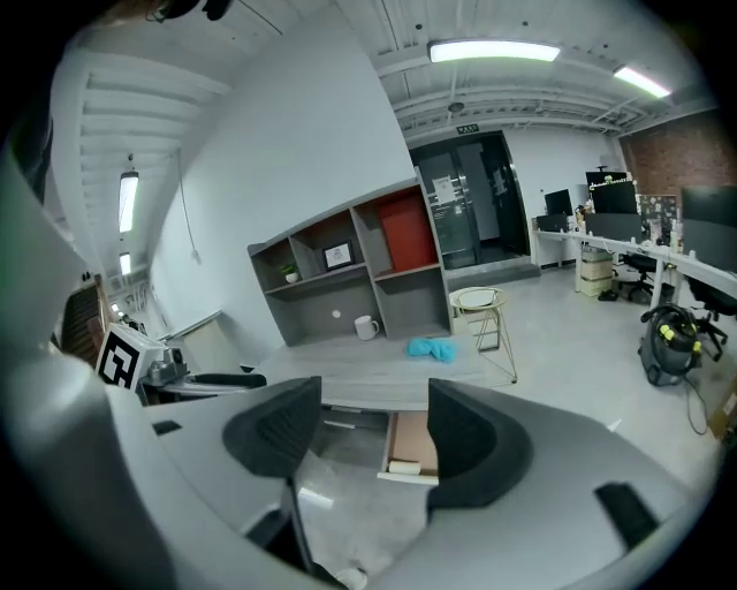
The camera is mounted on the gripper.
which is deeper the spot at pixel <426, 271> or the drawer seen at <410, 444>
The spot at pixel <426, 271> is deeper.
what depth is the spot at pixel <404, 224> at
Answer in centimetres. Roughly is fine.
64 centimetres.
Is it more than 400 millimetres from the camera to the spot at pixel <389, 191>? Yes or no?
Yes.
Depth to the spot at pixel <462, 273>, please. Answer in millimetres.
That's 3157 millimetres.
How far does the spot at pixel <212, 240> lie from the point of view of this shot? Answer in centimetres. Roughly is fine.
107 centimetres.
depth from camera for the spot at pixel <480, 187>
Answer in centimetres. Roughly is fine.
Approximately 276 centimetres.
